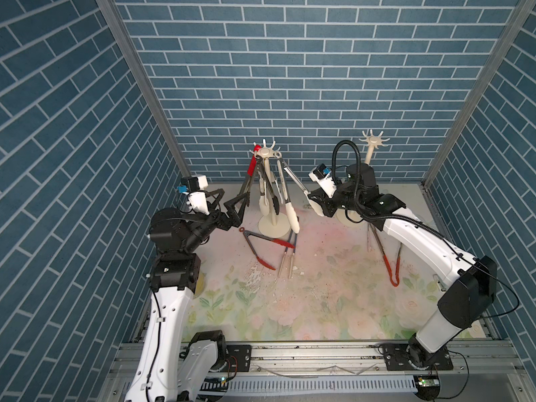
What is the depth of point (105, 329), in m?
0.713
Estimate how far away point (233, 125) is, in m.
1.029
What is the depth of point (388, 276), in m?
0.925
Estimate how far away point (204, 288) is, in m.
0.889
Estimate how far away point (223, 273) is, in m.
0.933
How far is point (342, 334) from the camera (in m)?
0.797
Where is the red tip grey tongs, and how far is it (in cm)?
(283, 243), 100.2 cm
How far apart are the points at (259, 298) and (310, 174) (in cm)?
48.8
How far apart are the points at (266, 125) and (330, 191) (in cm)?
49.9
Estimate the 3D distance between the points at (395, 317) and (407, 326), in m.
0.045
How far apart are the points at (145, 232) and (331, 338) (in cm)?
74.9
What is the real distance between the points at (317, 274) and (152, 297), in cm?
58.5
